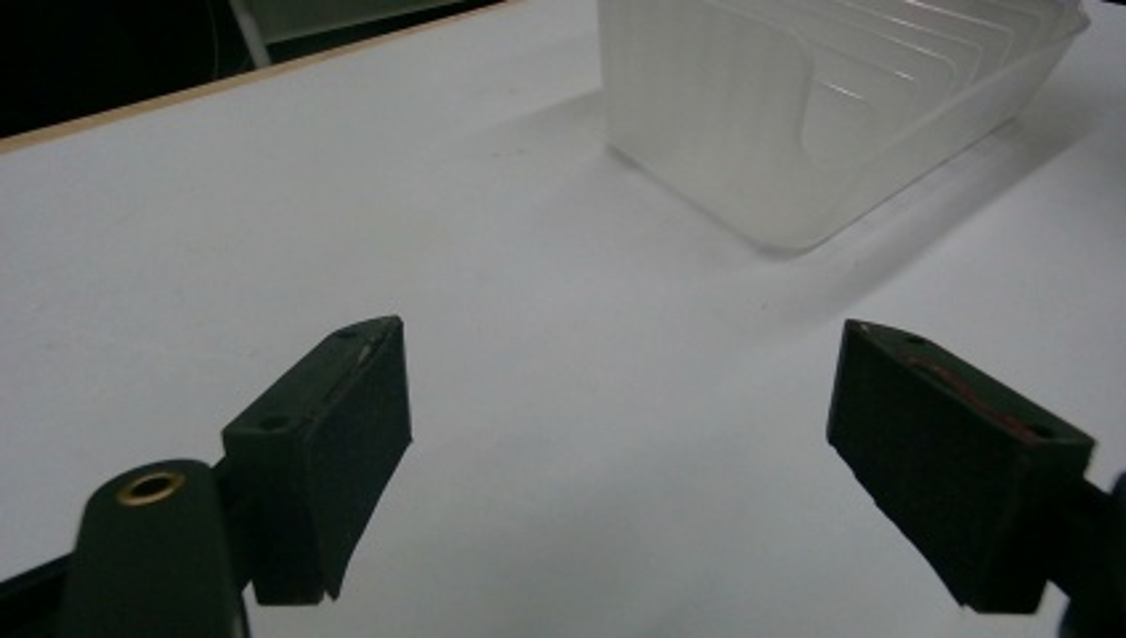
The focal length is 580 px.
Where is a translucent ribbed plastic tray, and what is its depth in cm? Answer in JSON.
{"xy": [792, 102], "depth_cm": 19.6}
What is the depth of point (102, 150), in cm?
32.3
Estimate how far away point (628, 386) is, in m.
0.206
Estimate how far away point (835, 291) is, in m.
0.236
